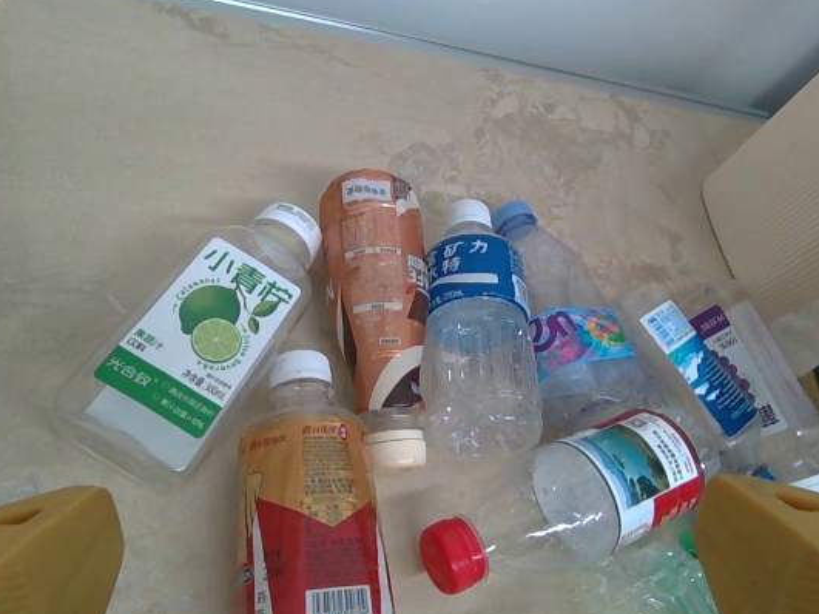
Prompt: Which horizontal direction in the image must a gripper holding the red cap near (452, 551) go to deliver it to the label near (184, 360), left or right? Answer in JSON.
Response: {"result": "left"}

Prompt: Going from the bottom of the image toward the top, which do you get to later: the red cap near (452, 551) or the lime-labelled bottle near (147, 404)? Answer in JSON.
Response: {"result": "the lime-labelled bottle"}

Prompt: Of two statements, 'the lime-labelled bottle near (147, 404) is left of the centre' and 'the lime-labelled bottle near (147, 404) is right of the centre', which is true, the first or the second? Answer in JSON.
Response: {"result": "the first"}

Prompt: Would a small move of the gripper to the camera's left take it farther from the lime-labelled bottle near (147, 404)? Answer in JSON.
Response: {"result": "no"}

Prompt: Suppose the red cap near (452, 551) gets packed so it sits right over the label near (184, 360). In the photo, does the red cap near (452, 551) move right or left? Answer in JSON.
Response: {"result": "left"}

